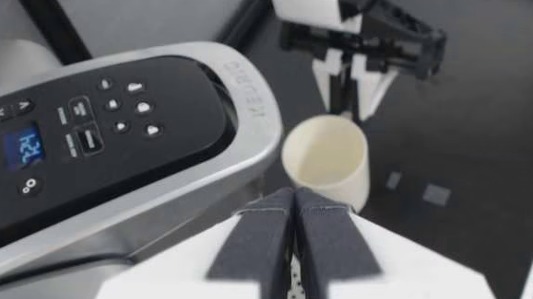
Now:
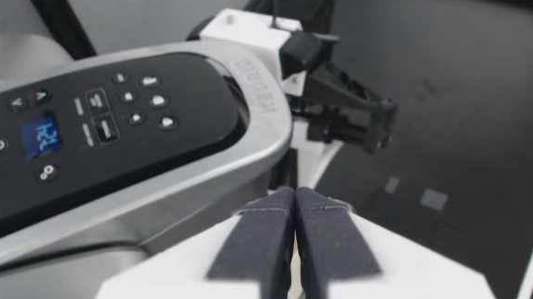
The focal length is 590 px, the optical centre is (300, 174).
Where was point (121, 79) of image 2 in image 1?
[105, 86]
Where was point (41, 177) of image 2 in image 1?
[24, 190]
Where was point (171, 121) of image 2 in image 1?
[156, 129]
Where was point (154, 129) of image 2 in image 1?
[139, 138]
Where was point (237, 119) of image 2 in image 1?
[225, 125]
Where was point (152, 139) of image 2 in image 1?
[137, 148]
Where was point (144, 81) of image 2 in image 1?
[129, 87]
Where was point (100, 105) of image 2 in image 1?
[83, 114]
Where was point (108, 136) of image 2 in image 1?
[92, 146]
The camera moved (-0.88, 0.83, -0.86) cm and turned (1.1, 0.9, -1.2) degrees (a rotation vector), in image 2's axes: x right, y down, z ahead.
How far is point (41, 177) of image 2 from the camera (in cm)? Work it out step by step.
Same point in image 1: (24, 190)
Lens distortion: small
With the camera's turn undone = (24, 190) rotated by (-1.1, -0.9, 1.2) degrees = (12, 196)
Parallax in x = 12 - 41 = -29 px
Pixels from centre = 12 - 300 = -288 px
Depth = (focal length × move right - pixels from centre × move ahead) / parallax = (590 × (-0.88) - (-288) × (-0.86)) / (-29) = (-519.2 - 247.68) / (-29) = -766.88 / (-29) = 26.4 cm
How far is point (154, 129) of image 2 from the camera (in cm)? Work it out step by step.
Same point in image 1: (139, 138)
Lens distortion: small
With the camera's turn undone = (139, 138) rotated by (-1.1, -0.9, 1.2) degrees = (130, 146)
Parallax in x = 130 - 154 = -24 px
Pixels from centre = 130 - 300 = -170 px
Depth = (focal length × move right - pixels from centre × move ahead) / parallax = (590 × (-0.88) - (-170) × (-0.86)) / (-24) = (-519.2 - 146.2) / (-24) = -665.4 / (-24) = 27.7 cm
